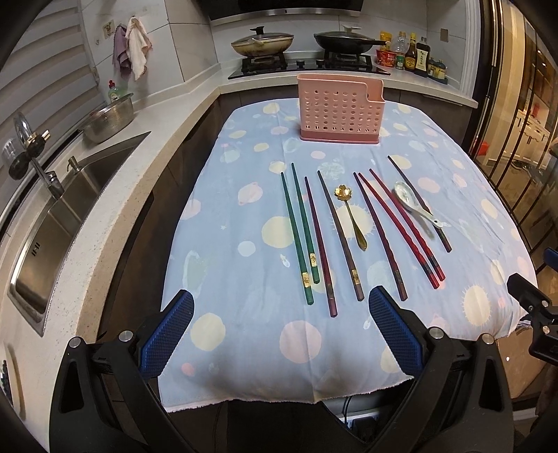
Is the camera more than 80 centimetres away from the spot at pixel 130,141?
No
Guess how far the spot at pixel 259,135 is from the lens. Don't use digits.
Forty-eight centimetres
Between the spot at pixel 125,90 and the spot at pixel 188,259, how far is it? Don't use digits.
Ninety-seven centimetres
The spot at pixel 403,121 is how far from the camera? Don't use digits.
Fifty-one centimetres
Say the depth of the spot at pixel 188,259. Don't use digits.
Twenty-nine centimetres
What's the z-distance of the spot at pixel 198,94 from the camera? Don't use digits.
Sixty-seven centimetres
